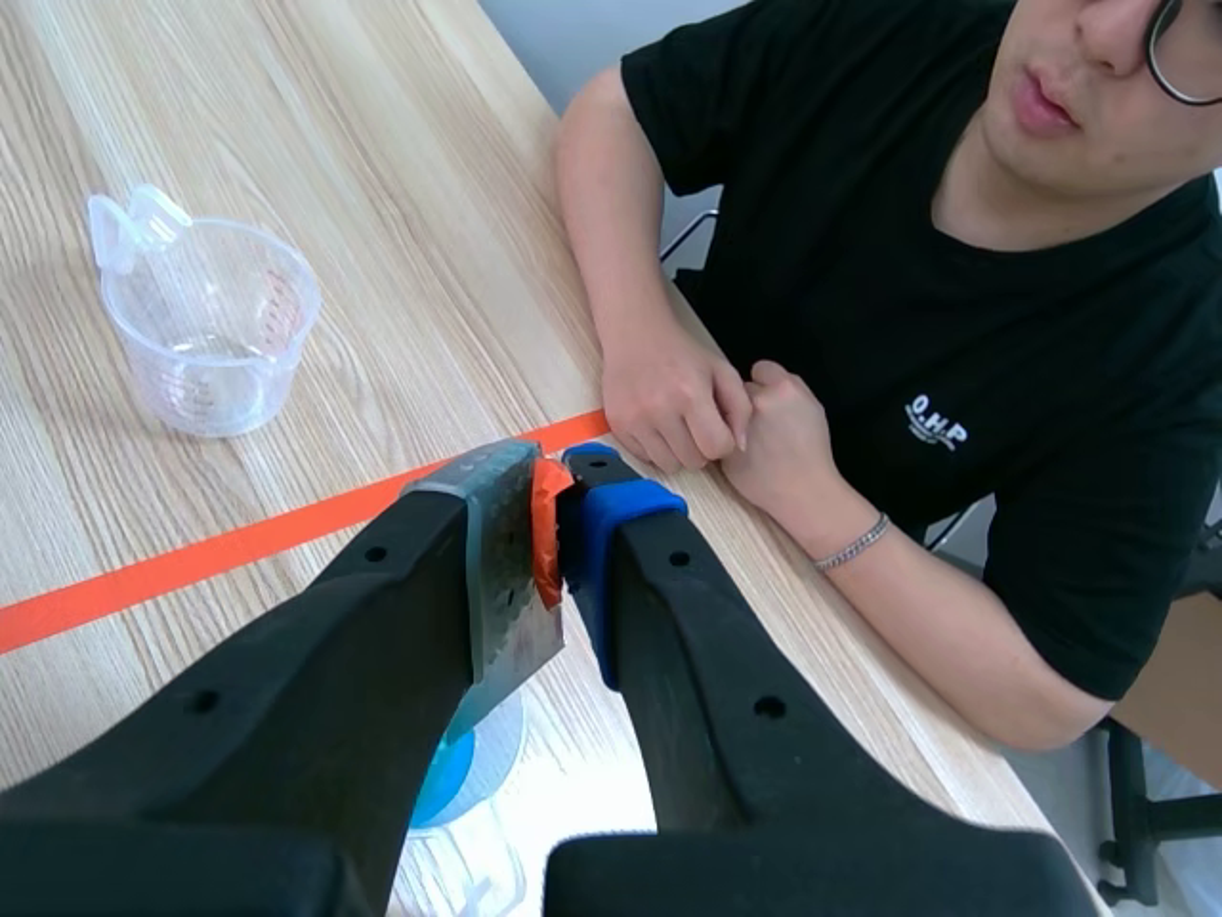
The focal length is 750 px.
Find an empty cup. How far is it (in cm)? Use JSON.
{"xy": [209, 327], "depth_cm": 43.0}
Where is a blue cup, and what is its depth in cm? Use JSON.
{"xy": [447, 774], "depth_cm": 35.2}
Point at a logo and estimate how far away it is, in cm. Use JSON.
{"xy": [938, 421], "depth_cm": 57.9}
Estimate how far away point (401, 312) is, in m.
0.512
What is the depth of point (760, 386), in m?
0.558
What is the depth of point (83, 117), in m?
0.469
